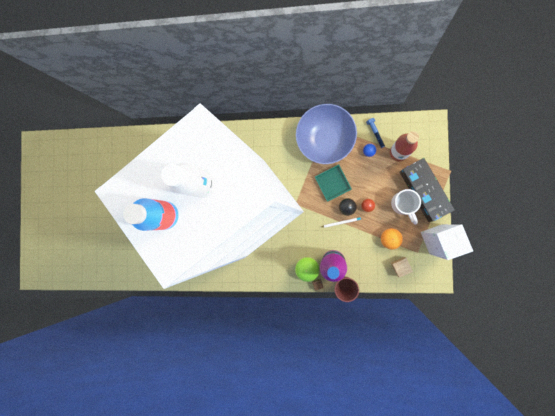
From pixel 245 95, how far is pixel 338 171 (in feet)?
2.754

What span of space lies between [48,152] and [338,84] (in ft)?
3.985

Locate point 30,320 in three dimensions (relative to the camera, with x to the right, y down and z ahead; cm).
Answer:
(-145.1, 66.3, 236.9)

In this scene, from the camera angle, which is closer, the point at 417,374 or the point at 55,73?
the point at 417,374

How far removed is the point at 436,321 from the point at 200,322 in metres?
1.199

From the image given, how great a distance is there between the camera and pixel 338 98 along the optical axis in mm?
2019

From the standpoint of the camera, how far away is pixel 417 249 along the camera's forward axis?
127.0cm

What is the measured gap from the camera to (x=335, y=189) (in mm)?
1310

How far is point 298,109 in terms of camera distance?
2.193 meters

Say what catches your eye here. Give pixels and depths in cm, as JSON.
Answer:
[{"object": "bottle", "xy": [404, 146], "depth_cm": 112.2}, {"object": "tray", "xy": [333, 183], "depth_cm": 131.2}, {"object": "cup", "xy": [347, 289], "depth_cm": 129.3}, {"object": "box", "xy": [447, 241], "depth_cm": 106.4}]

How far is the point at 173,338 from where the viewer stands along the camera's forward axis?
4.633ft

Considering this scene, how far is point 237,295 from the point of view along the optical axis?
7.222 ft

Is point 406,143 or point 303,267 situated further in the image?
point 303,267

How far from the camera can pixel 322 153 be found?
131.6cm

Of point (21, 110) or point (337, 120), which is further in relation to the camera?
point (21, 110)

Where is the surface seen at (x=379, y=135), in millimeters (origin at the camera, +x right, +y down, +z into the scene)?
(324, -231, 1282)

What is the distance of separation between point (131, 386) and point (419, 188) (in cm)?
95.7

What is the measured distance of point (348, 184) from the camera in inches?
50.82
